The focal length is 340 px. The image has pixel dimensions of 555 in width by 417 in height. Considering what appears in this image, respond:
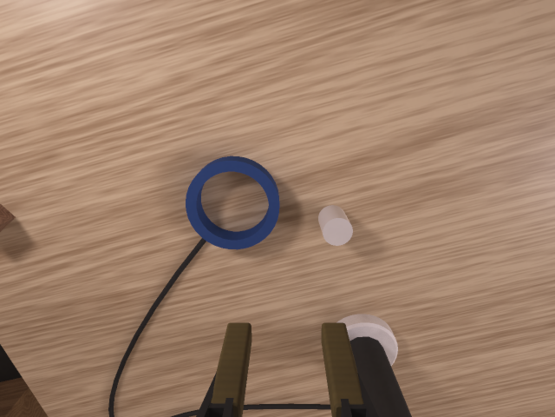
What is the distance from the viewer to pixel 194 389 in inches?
18.67

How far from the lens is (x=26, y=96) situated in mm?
347

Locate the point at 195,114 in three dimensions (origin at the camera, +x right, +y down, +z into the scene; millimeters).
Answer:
(-84, -96, 353)

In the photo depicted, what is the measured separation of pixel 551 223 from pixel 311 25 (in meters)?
0.347

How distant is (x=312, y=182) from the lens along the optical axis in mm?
378

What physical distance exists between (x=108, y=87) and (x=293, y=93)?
18.5 cm

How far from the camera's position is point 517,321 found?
0.440 m

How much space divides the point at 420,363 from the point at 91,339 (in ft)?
1.423

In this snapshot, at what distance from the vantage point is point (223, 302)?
428mm

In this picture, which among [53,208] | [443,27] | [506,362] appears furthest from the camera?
[506,362]

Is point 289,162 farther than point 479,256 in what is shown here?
No

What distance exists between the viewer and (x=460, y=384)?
1.555 ft

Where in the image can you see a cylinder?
[335,225]

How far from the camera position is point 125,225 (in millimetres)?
393

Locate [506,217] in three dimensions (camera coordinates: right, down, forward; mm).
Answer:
(261, 10, 393)

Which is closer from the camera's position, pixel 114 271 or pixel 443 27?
pixel 443 27

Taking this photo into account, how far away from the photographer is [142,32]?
1.076 ft

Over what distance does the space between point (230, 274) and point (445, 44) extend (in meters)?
0.333
